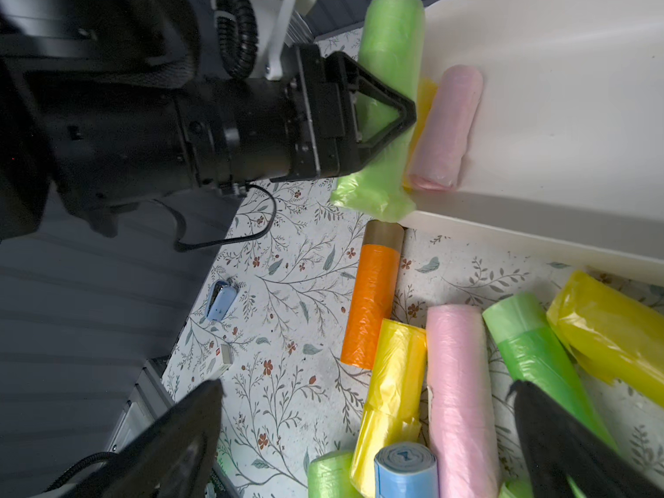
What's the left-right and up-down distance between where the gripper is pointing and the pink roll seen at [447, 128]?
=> Go 81 mm right and 38 mm up.
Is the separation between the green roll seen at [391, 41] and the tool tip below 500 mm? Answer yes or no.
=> Yes.
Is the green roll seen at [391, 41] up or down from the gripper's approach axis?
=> Go up.
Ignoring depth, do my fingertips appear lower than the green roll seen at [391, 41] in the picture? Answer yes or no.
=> Yes.
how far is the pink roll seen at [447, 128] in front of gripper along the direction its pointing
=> The pink roll seen at [447, 128]: 268 mm.
